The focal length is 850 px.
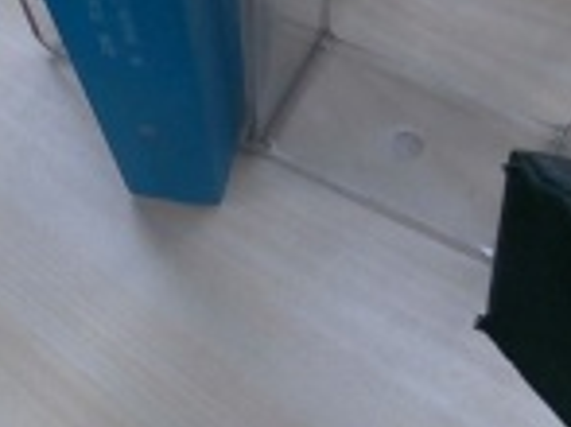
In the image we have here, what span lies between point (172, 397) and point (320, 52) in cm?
11.5

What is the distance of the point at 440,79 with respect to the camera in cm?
26.7

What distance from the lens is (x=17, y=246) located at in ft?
0.812

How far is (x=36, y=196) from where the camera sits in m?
0.253

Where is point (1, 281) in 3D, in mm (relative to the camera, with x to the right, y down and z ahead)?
(-84, 21, 244)

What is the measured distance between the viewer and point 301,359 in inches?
9.37

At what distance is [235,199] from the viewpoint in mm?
254

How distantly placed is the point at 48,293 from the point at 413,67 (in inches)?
5.14

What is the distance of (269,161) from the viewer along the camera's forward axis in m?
0.258

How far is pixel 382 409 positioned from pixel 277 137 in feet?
0.273

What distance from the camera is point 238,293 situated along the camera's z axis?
0.244m

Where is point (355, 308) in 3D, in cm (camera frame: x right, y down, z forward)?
(1.8, 2.6, 24.3)

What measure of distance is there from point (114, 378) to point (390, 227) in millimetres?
89

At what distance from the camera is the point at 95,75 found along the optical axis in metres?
0.180

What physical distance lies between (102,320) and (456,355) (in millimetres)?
97

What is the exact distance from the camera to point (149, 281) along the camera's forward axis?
24.4 centimetres

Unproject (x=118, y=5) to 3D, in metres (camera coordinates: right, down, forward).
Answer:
(-0.031, -0.039, 0.153)
